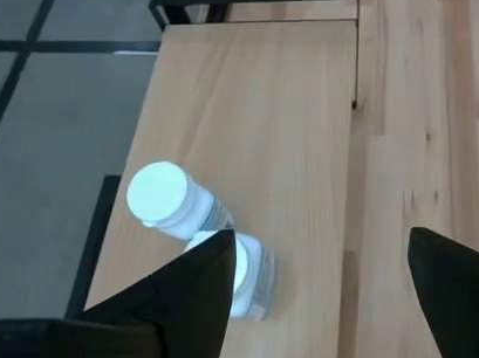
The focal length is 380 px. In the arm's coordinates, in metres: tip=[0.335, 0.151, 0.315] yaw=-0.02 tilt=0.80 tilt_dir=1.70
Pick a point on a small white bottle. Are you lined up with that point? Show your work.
Small white bottle: at (255, 259)
Where the gripper would land, going straight down: (341, 312)
Offset right in the picture ~ -0.046 m
Offset up in the picture ~ 0.024 m
Picture right, in the arm's axes = (cos(yaw), sin(yaw)) = (cos(-0.02), sin(-0.02)) = (1.000, -0.020)
Picture up, in the arm's axes = (-sin(yaw), cos(yaw)) = (0.020, 1.000)
Move = offset right * picture right + offset up * picture up = -0.046 * (1.000, -0.020) + 0.024 * (0.020, 1.000) = (-0.046, 0.025) m
Target = tip + move = (0.335, 0.151) + (-0.046, 0.025) = (0.289, 0.176) m
Distance to move = sqrt((-0.046)**2 + 0.025**2) = 0.052 m
Lined up (within 0.02 m)? 0.052 >= 0.02, so no
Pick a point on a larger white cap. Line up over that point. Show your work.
Larger white cap: at (157, 190)
Where the gripper would land, going straight down: (341, 312)
Offset right in the picture ~ -0.101 m
Offset up in the picture ~ 0.061 m
Picture right, in the arm's axes = (cos(yaw), sin(yaw)) = (cos(-0.02), sin(-0.02)) = (1.000, -0.020)
Picture up, in the arm's axes = (-sin(yaw), cos(yaw)) = (0.020, 1.000)
Move = offset right * picture right + offset up * picture up = -0.101 * (1.000, -0.020) + 0.061 * (0.020, 1.000) = (-0.100, 0.063) m
Target = tip + move = (0.335, 0.151) + (-0.100, 0.063) = (0.235, 0.214) m
Distance to move = sqrt((-0.100)**2 + 0.063**2) = 0.118 m
Already lined up (within 0.02 m)? 0.118 >= 0.02, so no
